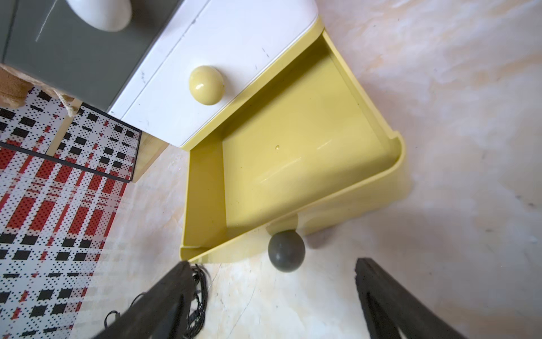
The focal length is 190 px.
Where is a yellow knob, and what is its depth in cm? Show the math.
Position in the image: (206, 81)
Opposite edges: (188, 85), (223, 85)
Size in the image = 223 - 188 = 35 px
Physical size ≈ 2.8 cm
Depth = focal length * physical size / size in the image = 190 * 2.8 / 35 = 15.2 cm
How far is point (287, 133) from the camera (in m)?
0.222
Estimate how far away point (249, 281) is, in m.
0.195
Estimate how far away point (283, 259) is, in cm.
13.6
